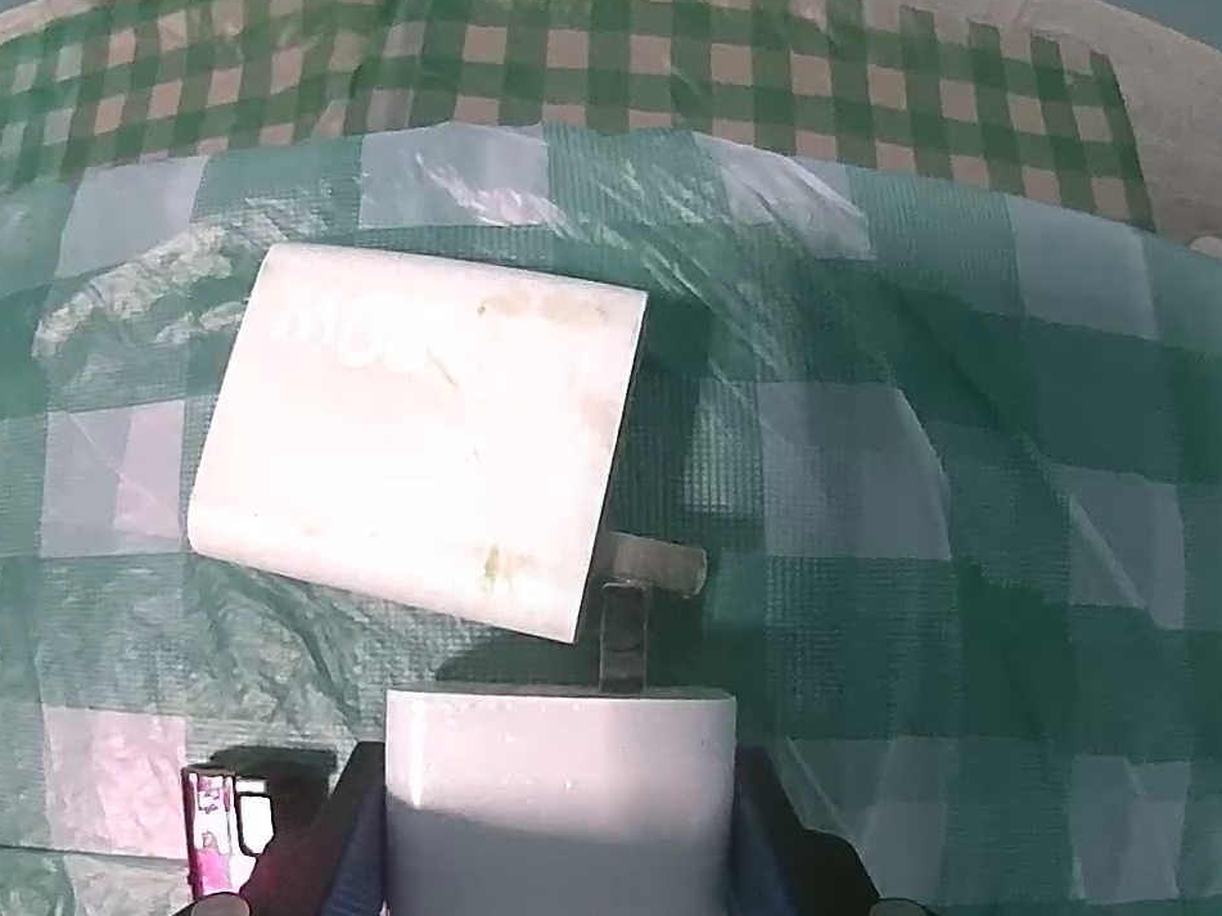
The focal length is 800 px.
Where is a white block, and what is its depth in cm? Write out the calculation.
Pixel: (422, 454)
Opposite edges: (376, 598), (452, 258)
Size in the image = √((452 − 376)² + (598 − 258)²) = 348 px
Actual size ≈ 4.8 cm
Distance from the camera = focal length × actual size / size in the image = 800 × 4.8 / 348 = 11.0 cm
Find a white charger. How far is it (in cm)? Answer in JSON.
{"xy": [557, 867], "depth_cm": 9.7}
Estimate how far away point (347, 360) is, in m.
0.103
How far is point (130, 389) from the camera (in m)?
0.135
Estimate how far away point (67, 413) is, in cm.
13.6
